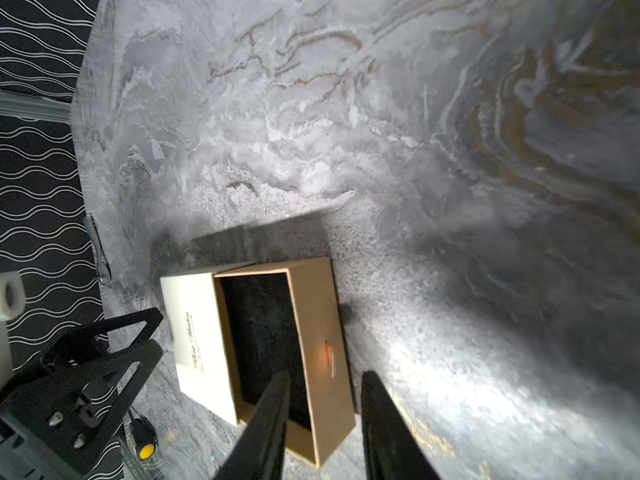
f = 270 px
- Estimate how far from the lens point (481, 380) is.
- Approx. 0.104 metres.
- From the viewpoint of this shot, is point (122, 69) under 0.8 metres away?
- Yes.
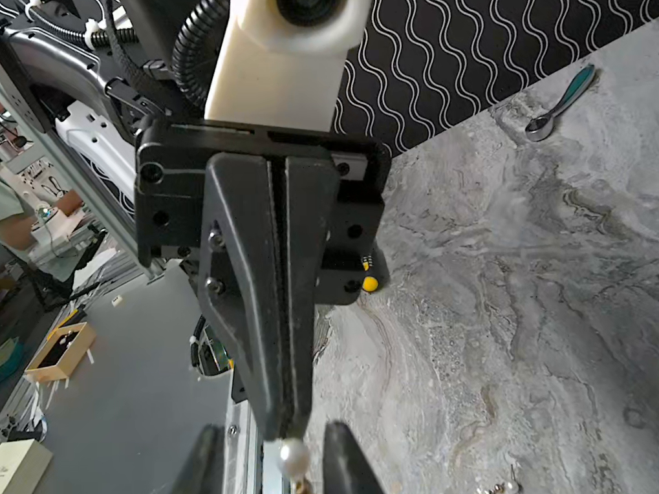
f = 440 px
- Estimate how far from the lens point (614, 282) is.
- Approx. 0.403 metres.
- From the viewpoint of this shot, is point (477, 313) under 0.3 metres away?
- No.
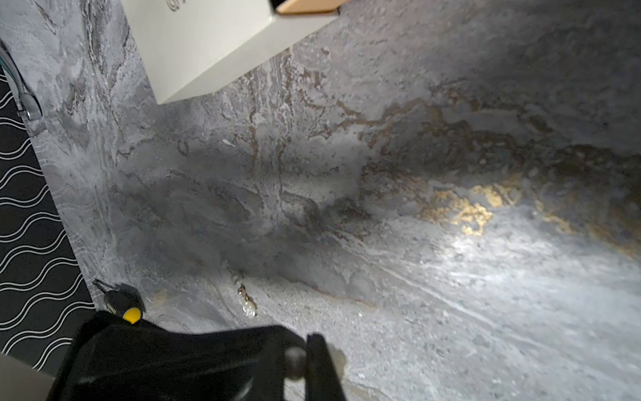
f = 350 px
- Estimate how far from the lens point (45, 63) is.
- Approx. 0.360 metres.
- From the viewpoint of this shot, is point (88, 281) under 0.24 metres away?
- No.
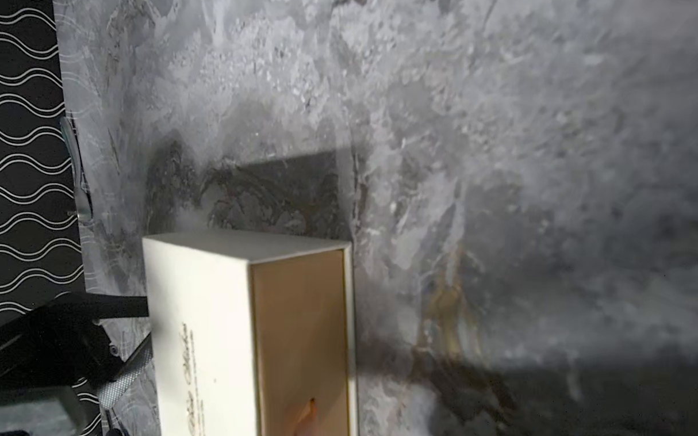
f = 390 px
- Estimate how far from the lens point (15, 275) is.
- Approx. 0.559 metres.
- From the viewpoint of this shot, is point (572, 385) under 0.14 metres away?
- Yes.
